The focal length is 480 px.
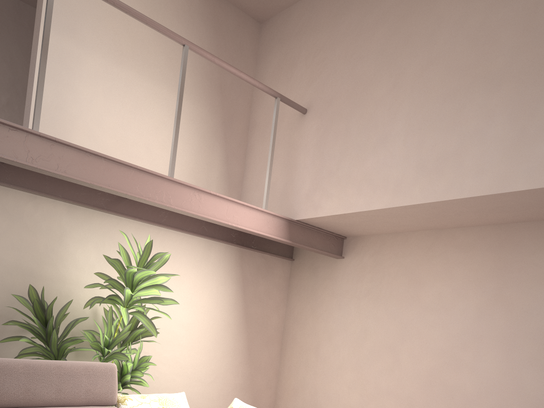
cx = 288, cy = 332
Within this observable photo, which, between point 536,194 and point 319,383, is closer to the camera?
point 536,194

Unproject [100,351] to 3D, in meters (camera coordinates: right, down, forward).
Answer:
(-1.23, 0.13, 3.16)

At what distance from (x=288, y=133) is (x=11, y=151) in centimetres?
238

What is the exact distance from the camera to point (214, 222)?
3.65 meters

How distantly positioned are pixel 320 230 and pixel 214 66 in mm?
1808

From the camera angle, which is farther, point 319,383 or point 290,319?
point 290,319

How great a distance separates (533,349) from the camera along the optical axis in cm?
331

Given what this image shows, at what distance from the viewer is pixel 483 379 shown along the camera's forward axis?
3.54 metres

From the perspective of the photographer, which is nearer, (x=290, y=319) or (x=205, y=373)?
(x=205, y=373)

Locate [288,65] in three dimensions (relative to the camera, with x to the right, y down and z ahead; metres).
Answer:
(0.00, -2.44, 4.39)

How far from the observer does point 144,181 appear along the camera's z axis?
3216 mm

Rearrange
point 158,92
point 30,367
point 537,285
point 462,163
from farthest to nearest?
1. point 158,92
2. point 537,285
3. point 462,163
4. point 30,367

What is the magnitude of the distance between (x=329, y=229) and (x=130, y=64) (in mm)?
2109

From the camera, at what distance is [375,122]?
3.60m

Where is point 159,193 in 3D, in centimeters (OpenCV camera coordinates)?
(-88, -95, 330)

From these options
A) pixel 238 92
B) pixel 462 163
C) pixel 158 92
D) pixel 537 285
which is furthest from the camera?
pixel 238 92

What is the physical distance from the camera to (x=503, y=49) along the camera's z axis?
294cm

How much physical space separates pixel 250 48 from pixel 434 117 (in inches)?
93.7

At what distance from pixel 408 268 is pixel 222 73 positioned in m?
2.52

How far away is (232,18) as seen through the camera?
14.9 feet

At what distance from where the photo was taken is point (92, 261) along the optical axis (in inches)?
147

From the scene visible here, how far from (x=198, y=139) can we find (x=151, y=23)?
4.12 feet

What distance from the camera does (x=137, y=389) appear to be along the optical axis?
4060 millimetres
